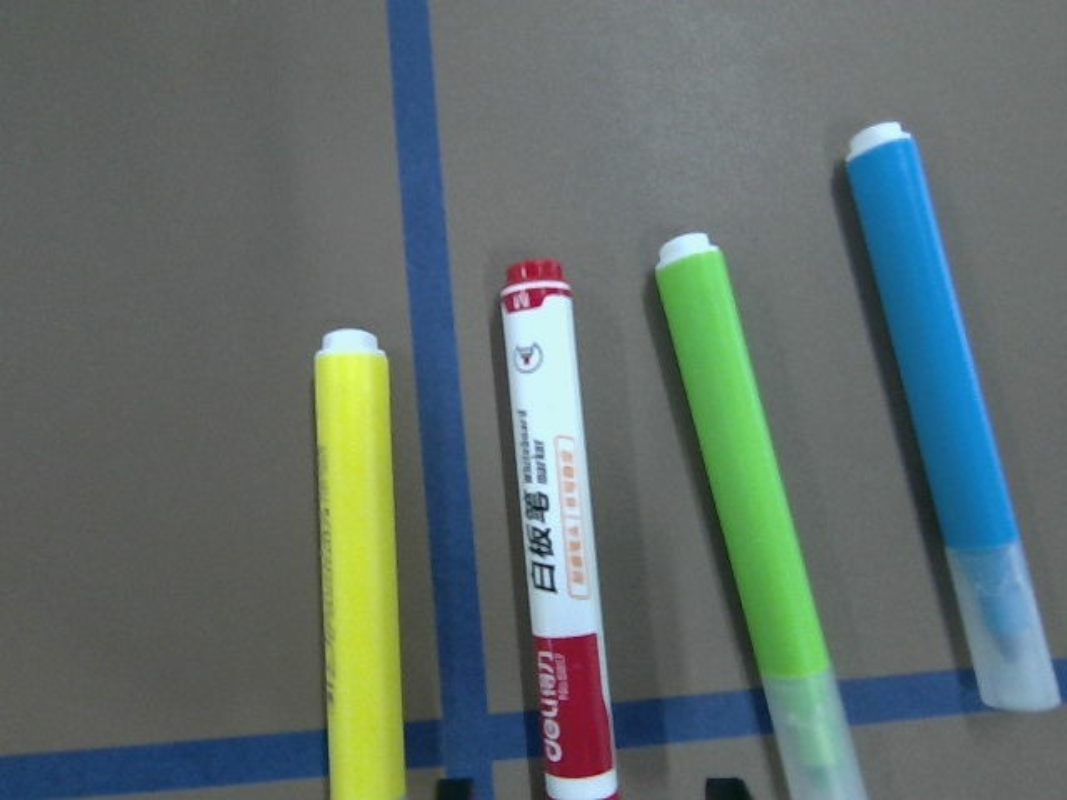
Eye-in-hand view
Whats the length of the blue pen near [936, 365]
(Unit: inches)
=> 5.3 inches
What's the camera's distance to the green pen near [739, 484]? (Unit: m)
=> 0.167 meters
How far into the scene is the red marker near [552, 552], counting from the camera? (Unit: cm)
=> 16.2 centimeters
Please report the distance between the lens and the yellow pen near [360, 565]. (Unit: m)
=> 0.160 meters
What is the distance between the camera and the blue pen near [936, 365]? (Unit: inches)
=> 6.7 inches
